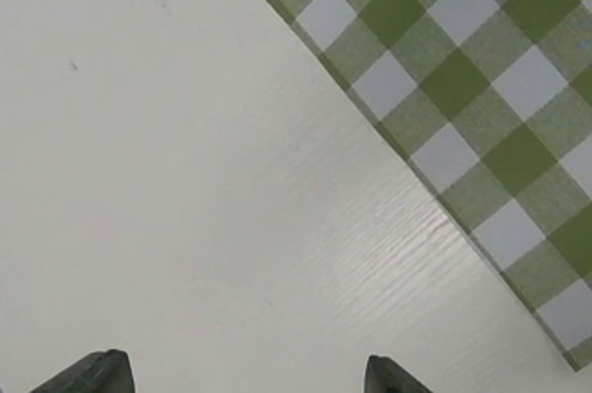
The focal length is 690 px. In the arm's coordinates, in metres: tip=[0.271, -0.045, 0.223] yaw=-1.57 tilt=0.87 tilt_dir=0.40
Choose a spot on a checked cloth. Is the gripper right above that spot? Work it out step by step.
Checked cloth: at (575, 90)
Spot straight below the gripper: (446, 279)
Gap right in the image ≈ 0.055 m
Gap up in the image ≈ 0.088 m
Image right, in the arm's axes = (cos(yaw), sin(yaw)) = (cos(-1.57), sin(-1.57)) = (0.001, -1.000)
Image up, in the arm's axes = (-sin(yaw), cos(yaw)) = (1.000, 0.001)
Move = gap right × image right + gap up × image up = 0.055 × (0.001, -1.000) + 0.088 × (1.000, 0.001) = (0.088, -0.055) m
Goal = tip + move = (0.271, -0.045) + (0.088, -0.055) = (0.359, -0.100) m
Distance to move = √(0.088² + (-0.055)²) = 0.104 m
Lined up (within 0.02 m)? 0.104 ≥ 0.02, so no
